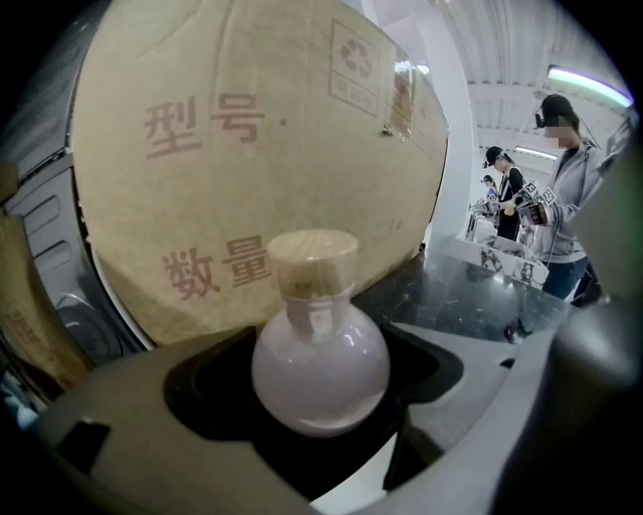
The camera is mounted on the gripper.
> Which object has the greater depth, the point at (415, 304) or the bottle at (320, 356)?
the point at (415, 304)
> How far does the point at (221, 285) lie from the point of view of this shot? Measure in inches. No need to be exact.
3 in
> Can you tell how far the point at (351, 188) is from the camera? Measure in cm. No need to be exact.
11 cm
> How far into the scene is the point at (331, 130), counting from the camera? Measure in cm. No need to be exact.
8 cm
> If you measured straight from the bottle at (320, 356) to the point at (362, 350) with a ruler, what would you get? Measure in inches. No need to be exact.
1 in
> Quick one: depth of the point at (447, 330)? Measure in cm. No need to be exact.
13 cm
